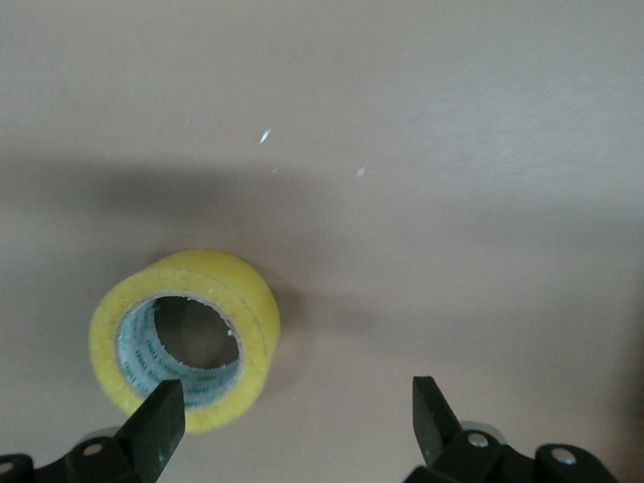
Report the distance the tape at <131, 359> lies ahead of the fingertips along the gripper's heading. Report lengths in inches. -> approx. 3.3 in
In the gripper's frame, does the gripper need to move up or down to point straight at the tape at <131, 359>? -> down
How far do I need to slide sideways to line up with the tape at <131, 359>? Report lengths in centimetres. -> left: 11.3 cm
